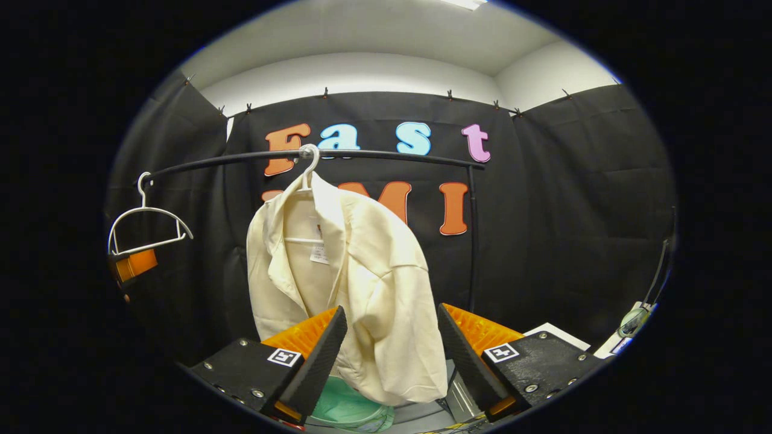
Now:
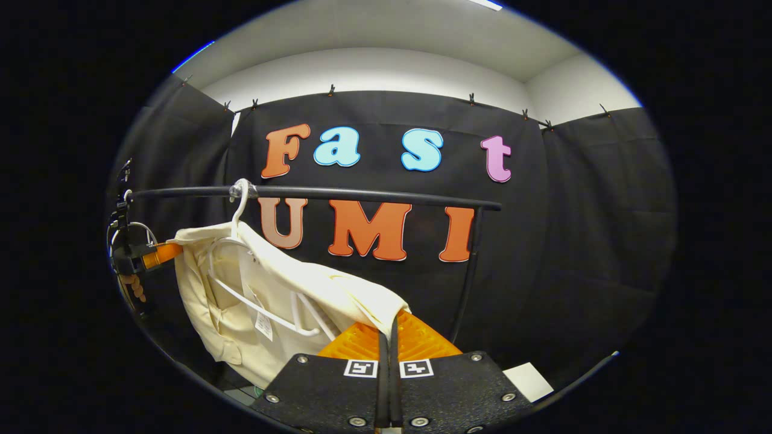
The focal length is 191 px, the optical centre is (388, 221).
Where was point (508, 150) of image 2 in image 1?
[485, 136]
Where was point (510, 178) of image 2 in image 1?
[490, 158]
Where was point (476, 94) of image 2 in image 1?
[453, 91]
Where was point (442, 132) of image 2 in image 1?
[429, 124]
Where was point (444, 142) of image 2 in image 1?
[431, 132]
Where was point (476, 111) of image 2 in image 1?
[455, 104]
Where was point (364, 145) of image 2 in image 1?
[362, 139]
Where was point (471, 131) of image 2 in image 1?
[452, 121]
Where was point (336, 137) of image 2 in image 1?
[336, 133]
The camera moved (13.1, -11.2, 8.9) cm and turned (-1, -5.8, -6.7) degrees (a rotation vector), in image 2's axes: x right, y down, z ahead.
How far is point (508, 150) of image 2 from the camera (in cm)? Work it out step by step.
Match in image 1: (485, 136)
Lens distortion: too large to triangulate
Depth by eye ~ 81.7 cm
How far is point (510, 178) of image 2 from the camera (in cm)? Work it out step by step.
Match in image 1: (490, 158)
Lens distortion: too large to triangulate
Depth by eye ~ 82.8 cm
